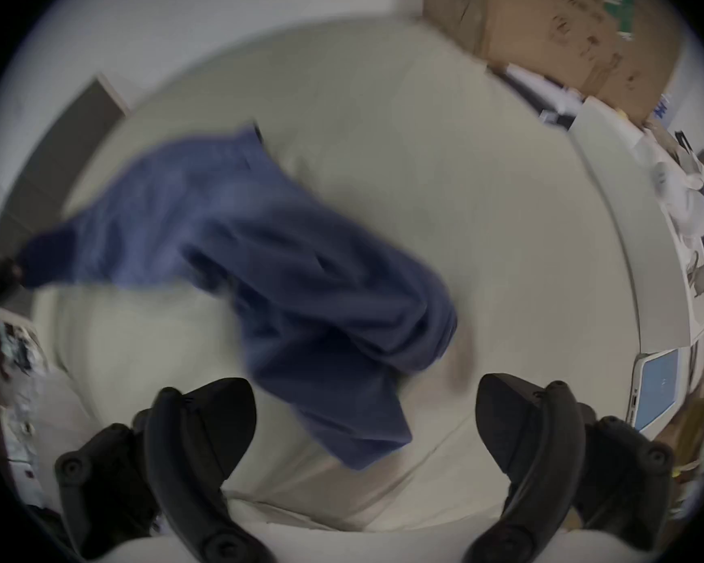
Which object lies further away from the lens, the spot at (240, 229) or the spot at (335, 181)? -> That's the spot at (335, 181).
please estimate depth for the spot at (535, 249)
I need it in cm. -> About 12.2 cm.
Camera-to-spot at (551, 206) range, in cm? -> 12.9 cm.
